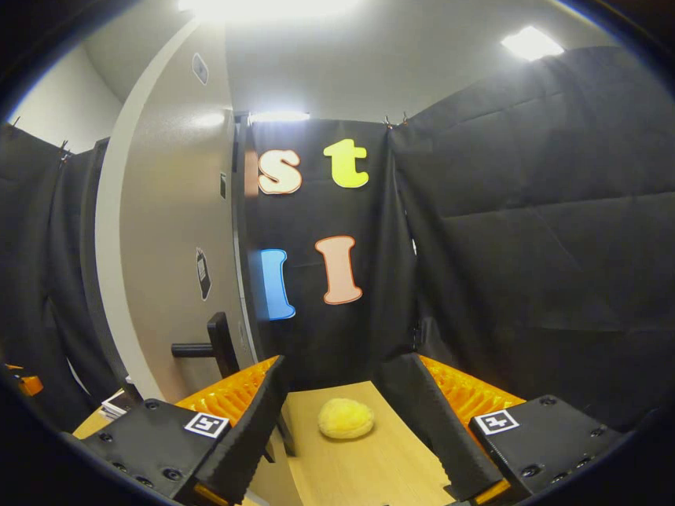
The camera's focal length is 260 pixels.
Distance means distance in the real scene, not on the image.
Q1. What distance is there between the spot at pixel (397, 201) and the spot at pixel (432, 254)? Tell me briefly.
A1. Estimated: 0.349 metres.

Q2. Estimate depth: the spot at pixel (522, 158). Tell me briefly.
A2. Close to 0.550 metres.

Q3. The spot at pixel (432, 254) — depth? Tell me briefly.
A3. 0.958 metres, roughly.

Q4. What's the camera's distance to the spot at pixel (401, 134)? Tell me briefly.
A4. Around 1.102 metres.

Q5. What is the depth value of the spot at pixel (397, 201)? Answer in a sentence.
A5. The spot at pixel (397, 201) sits about 1.136 metres away.

Q6. Estimate depth: the spot at pixel (473, 357). Answer in a sentence.
A6. The spot at pixel (473, 357) sits about 0.732 metres away.

